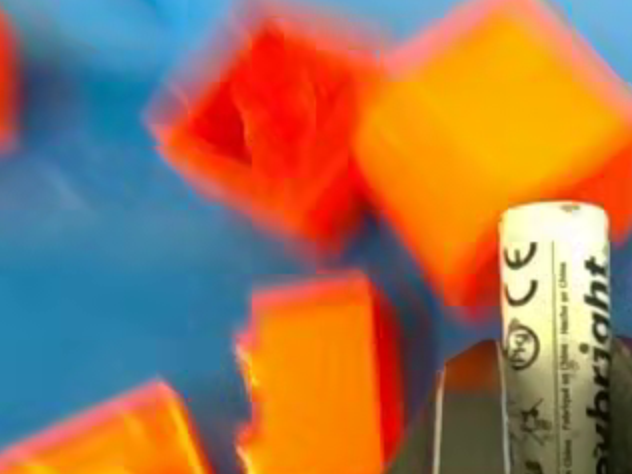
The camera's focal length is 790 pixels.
Operator: What's the camera depth reading for the battery seen at (559, 395)? Roughly is fine. Don't use digits.
Robot: Eighty-eight millimetres.
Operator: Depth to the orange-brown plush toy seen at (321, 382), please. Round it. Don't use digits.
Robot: Not found.
Operator: Measure pixel (573, 241) to pixel (69, 237), straight line. Roughly is fine. Don't use digits.
Robot: One hundred seven millimetres.
